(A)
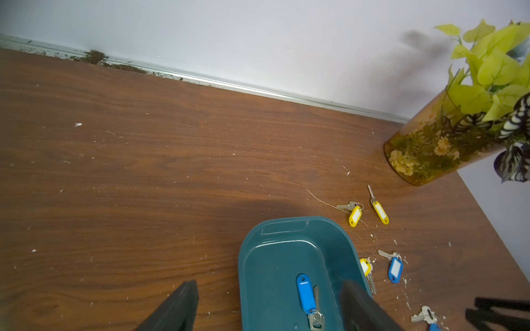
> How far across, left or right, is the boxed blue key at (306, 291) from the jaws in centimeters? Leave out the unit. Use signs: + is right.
6.0
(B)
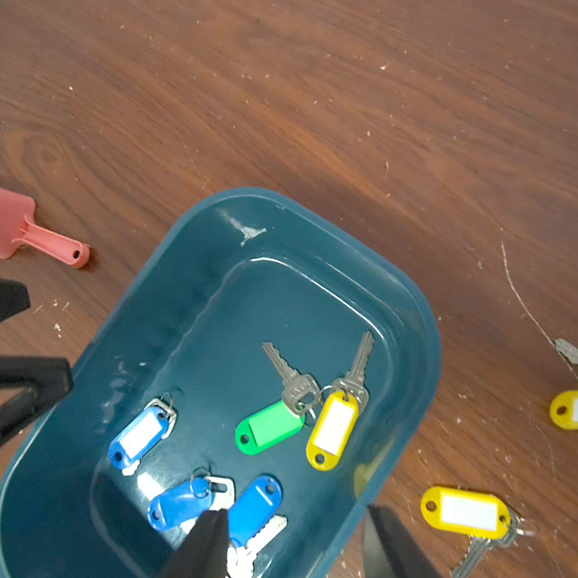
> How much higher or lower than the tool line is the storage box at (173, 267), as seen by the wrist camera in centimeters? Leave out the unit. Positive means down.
-1.7
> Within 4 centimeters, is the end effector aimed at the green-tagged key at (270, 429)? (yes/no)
No
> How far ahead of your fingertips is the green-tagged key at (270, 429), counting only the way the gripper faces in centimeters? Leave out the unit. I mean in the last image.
12.7
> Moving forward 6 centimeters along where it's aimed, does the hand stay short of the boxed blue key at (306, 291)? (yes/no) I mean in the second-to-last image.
Yes
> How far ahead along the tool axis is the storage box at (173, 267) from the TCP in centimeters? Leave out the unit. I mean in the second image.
15.6
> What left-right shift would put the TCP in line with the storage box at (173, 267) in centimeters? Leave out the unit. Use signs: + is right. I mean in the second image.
-7.4
